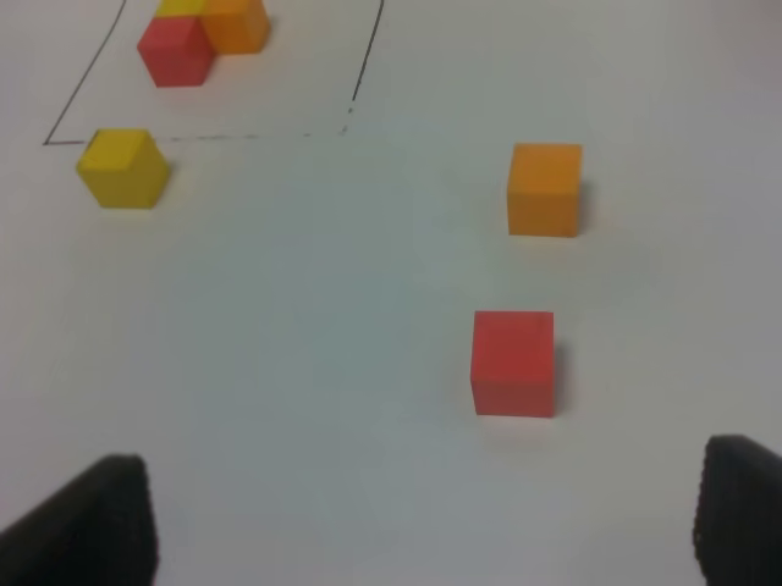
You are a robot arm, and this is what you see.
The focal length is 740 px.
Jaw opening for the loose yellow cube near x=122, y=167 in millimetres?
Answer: About 61 mm
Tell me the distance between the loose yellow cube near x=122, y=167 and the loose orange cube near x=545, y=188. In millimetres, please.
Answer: About 278 mm
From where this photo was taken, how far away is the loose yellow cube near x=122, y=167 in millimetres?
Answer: About 499 mm
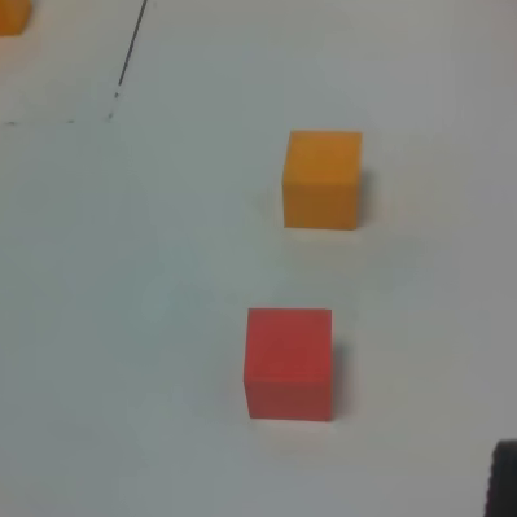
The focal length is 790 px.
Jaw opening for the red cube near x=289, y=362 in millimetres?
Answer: About 41 mm
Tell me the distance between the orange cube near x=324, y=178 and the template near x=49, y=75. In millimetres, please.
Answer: About 254 mm
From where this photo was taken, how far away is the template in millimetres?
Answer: About 589 mm
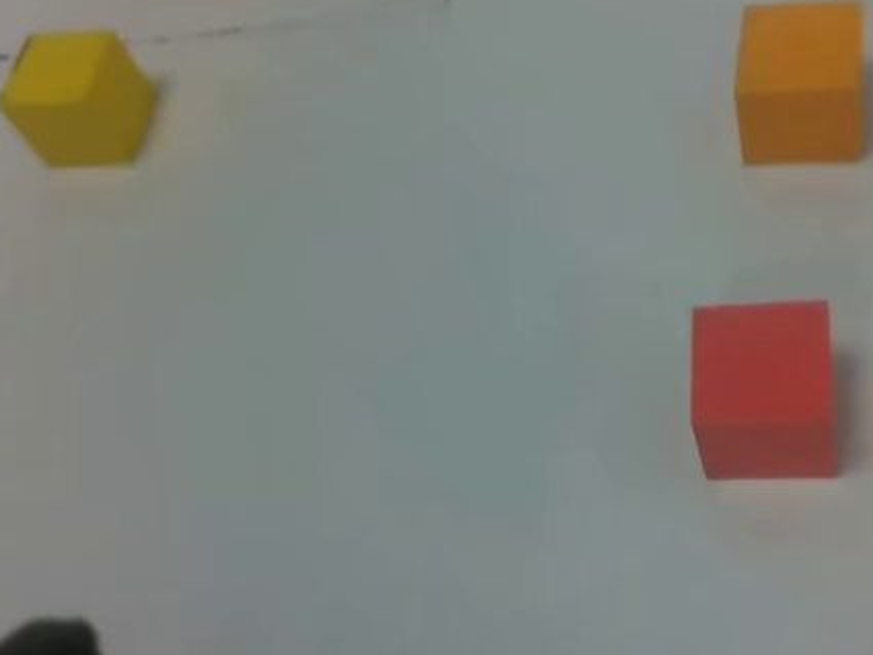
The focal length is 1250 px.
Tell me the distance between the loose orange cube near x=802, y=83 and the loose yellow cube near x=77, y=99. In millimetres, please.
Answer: About 277 mm
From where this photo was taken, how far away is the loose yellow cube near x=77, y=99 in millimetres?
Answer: About 492 mm
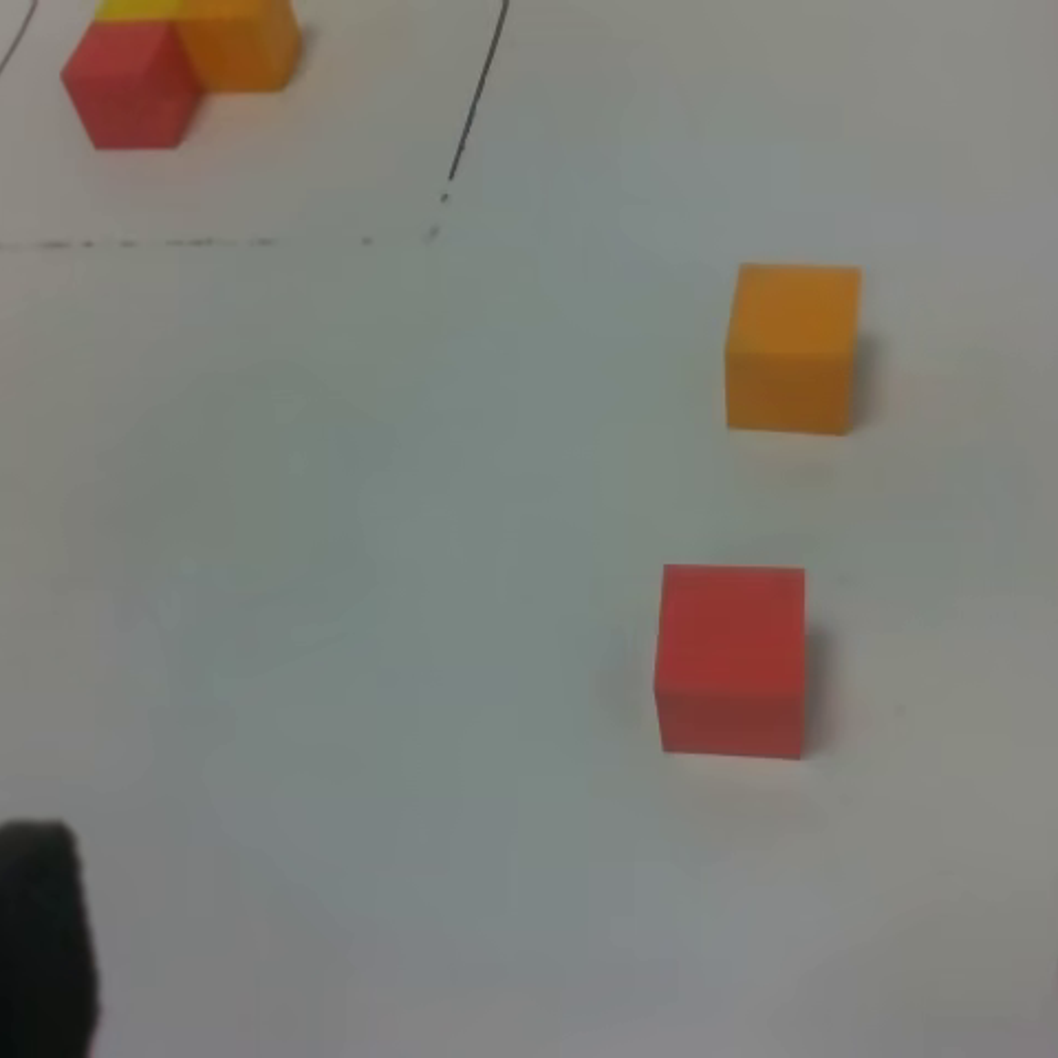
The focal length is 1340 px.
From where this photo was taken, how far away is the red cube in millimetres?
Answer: About 365 mm
